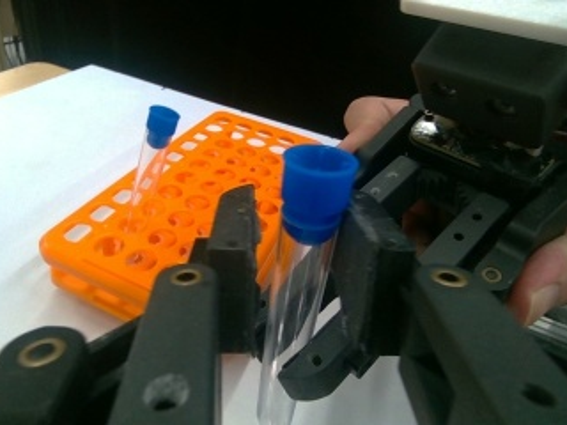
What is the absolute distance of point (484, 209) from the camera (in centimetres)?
12.9

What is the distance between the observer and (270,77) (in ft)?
3.554

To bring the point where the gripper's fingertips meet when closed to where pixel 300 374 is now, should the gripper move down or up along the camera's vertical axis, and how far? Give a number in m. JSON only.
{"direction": "down", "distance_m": 0.039}

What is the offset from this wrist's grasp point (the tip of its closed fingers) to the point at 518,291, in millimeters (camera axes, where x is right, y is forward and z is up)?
(69, 9, -17)

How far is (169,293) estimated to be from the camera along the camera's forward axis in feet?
0.209

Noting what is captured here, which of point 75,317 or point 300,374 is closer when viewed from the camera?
point 300,374

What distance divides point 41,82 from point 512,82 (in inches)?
22.92

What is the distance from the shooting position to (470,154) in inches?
5.49

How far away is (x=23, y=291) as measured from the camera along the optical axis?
0.235m

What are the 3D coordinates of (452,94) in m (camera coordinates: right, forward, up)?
(0.061, 0.143, 0.043)

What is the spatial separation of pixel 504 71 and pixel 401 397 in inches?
7.54

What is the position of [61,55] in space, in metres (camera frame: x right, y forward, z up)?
(-0.760, 1.243, 0.537)

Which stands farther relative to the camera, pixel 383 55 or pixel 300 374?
pixel 383 55

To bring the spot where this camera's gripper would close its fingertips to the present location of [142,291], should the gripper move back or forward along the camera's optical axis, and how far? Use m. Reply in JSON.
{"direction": "forward", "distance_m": 0.086}

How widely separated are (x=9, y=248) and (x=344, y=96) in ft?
3.015

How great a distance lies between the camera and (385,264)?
73 millimetres

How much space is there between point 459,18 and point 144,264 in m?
0.190

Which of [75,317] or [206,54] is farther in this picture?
[206,54]

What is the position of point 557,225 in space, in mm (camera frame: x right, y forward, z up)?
(82, 123, -4)

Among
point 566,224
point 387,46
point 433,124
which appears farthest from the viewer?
point 387,46

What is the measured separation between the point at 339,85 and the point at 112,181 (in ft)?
2.645

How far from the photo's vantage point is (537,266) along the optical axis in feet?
0.399

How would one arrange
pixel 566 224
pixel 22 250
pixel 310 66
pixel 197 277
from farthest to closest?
pixel 310 66
pixel 22 250
pixel 566 224
pixel 197 277

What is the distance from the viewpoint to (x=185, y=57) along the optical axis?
115.8 cm

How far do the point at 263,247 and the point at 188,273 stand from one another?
0.176 m

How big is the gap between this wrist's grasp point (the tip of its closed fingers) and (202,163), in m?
0.216

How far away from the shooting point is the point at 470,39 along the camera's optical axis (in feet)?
0.433
